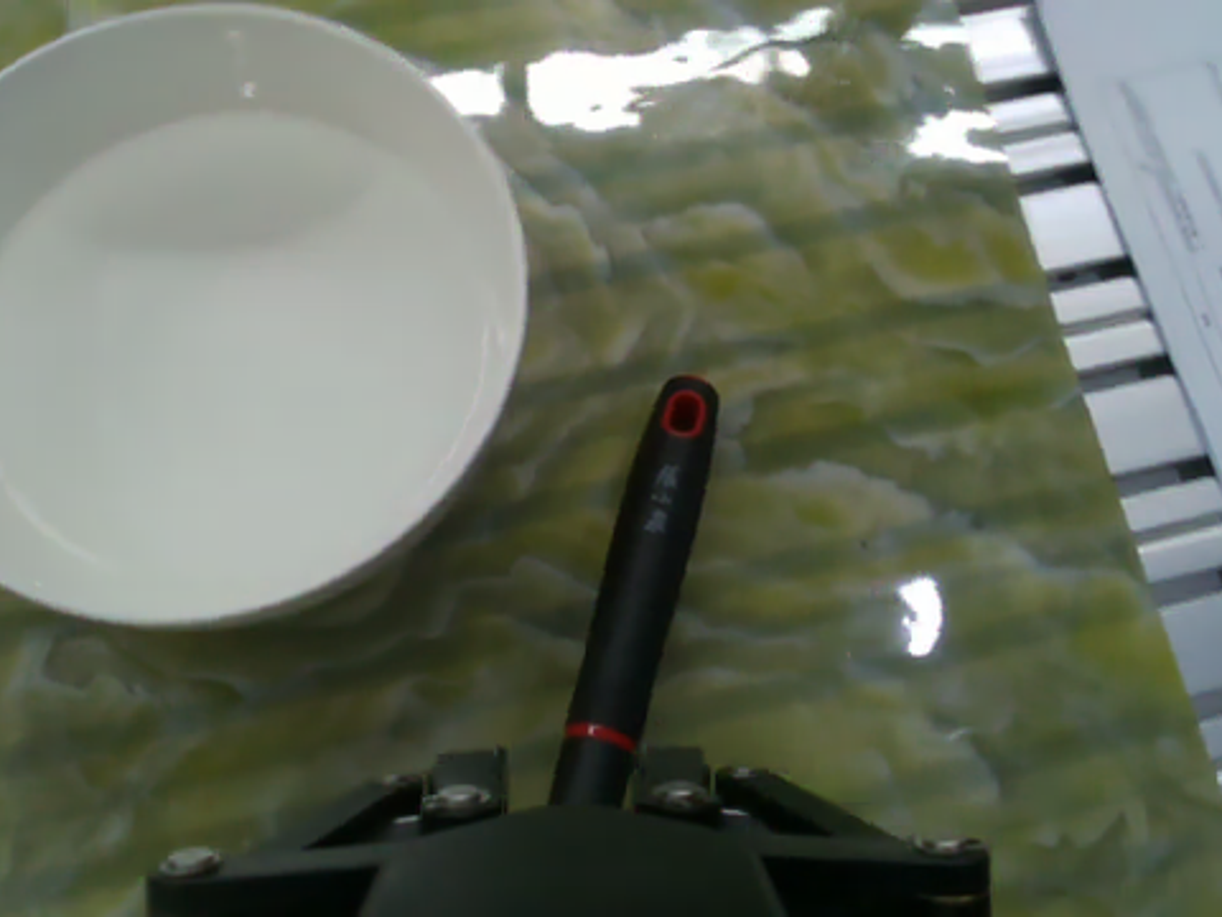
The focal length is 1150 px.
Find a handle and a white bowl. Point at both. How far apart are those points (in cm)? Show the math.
Handle: at (655, 526), depth ≈ 36.5 cm
White bowl: at (192, 291), depth ≈ 38.5 cm
Offset in the image plane ≈ 17.2 cm
Depth offset = 38.5 - 36.5 = 2.0 cm
Distance = √(offset in the image plane² + depth offset²) = √(17.2² + 2.0²) = 17.3 cm
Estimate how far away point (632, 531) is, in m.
0.367
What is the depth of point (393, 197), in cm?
37.8
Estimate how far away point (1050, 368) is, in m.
0.417
